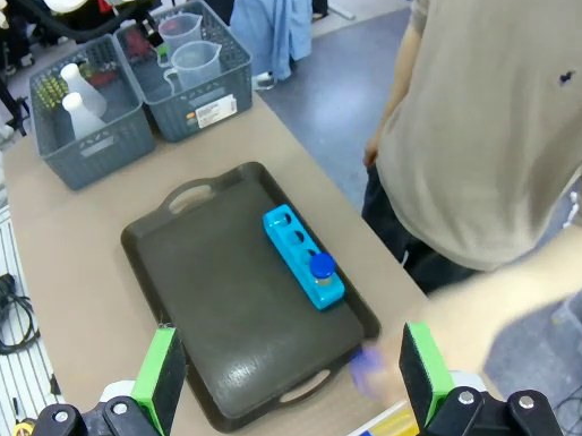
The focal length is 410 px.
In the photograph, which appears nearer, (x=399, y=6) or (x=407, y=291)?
(x=407, y=291)

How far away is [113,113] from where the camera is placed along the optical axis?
848 millimetres

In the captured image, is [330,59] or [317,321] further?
[330,59]

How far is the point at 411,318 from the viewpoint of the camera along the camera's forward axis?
0.616 meters

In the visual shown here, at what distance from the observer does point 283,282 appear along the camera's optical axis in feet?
2.137

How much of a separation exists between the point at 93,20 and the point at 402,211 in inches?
65.25

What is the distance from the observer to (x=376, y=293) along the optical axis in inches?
25.15

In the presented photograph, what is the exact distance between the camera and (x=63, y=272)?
0.672 m

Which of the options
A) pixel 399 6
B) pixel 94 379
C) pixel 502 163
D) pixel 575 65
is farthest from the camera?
pixel 399 6

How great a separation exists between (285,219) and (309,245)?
0.211 feet

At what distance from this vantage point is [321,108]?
207.8cm

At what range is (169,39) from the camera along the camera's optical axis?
2.607 ft

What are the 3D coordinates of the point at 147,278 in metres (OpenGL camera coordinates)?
(-0.240, -0.101, -0.658)

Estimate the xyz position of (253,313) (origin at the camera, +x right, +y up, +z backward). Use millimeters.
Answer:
(-59, -148, -628)

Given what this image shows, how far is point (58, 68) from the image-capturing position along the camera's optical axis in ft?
2.632

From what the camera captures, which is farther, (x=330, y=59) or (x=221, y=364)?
(x=330, y=59)

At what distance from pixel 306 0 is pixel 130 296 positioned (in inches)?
66.13

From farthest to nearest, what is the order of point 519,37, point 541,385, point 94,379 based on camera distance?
point 541,385
point 94,379
point 519,37

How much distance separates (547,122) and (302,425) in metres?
0.513

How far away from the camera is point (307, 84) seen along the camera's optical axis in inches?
85.27

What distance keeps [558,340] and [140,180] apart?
1.669 metres

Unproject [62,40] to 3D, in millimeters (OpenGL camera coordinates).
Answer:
(-1650, 1290, -2466)

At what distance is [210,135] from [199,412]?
0.528 metres
